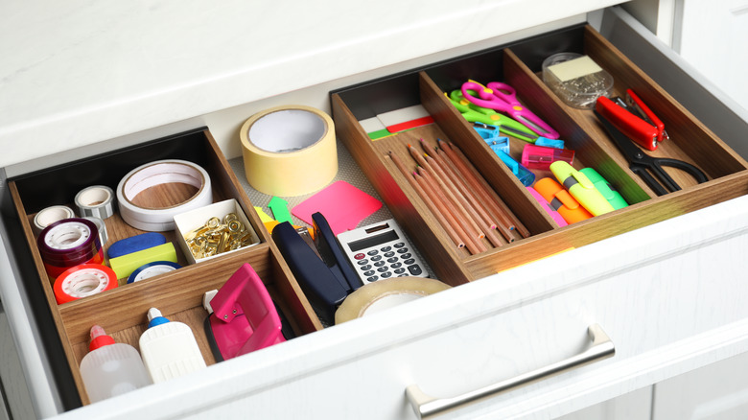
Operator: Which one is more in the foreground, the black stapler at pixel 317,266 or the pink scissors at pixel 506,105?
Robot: The black stapler.
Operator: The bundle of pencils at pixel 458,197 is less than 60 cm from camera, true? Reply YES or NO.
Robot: NO.
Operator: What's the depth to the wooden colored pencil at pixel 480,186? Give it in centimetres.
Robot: 135.6 cm.
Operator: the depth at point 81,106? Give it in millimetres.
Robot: 1227 mm.
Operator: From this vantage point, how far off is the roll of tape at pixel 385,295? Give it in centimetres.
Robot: 121.8 cm.
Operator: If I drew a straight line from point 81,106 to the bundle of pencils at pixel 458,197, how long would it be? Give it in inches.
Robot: 16.1 in.
